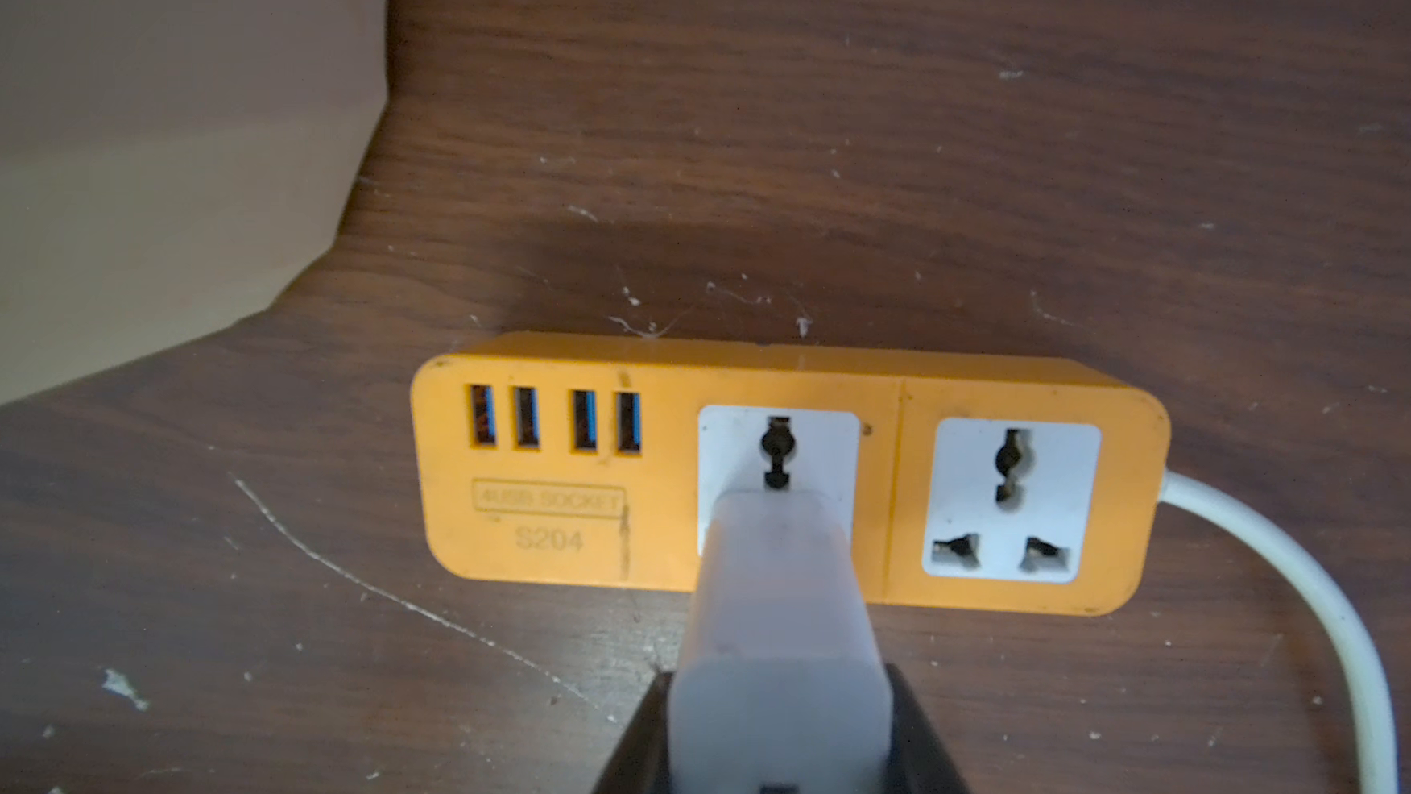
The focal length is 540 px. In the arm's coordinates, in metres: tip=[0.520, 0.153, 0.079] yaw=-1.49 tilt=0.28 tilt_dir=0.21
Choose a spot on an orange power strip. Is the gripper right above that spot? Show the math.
Orange power strip: pixel (563, 527)
Where the gripper would land: (763, 704)
Gap right in the image ~ -0.046 m
Gap up in the image ~ 0.018 m
Image right, in the arm's axes = (cos(yaw), sin(yaw)) = (cos(-1.49), sin(-1.49)) = (0.081, -0.997)
Image up, in the arm's axes = (-sin(yaw), cos(yaw)) = (0.997, 0.081)
Move = gap right * image right + gap up * image up = -0.046 * (0.081, -0.997) + 0.018 * (0.997, 0.081) = (0.014, 0.047) m
New position = tip + move = (0.520, 0.153) + (0.014, 0.047) = (0.534, 0.200) m
Distance to move = sqrt(0.014**2 + 0.047**2) = 0.049 m
Lined up (within 0.02 m)? 0.049 >= 0.02, so no
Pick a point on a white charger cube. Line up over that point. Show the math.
White charger cube: pixel (776, 620)
Where the gripper would land: (763, 704)
Gap right in the image ~ 0.002 m
Gap up in the image ~ 0.026 m
Image right, in the arm's axes = (cos(yaw), sin(yaw)) = (cos(-1.49), sin(-1.49)) = (0.081, -0.997)
Image up, in the arm's axes = (-sin(yaw), cos(yaw)) = (0.997, 0.081)
Move = gap right * image right + gap up * image up = 0.002 * (0.081, -0.997) + 0.026 * (0.997, 0.081) = (0.026, 0.000) m
New position = tip + move = (0.520, 0.153) + (0.026, 0.000) = (0.546, 0.153) m
Distance to move = sqrt(0.026**2 + 0.000**2) = 0.026 m
Lined up before the move (within 0.02 m)? 0.026 >= 0.02, so no
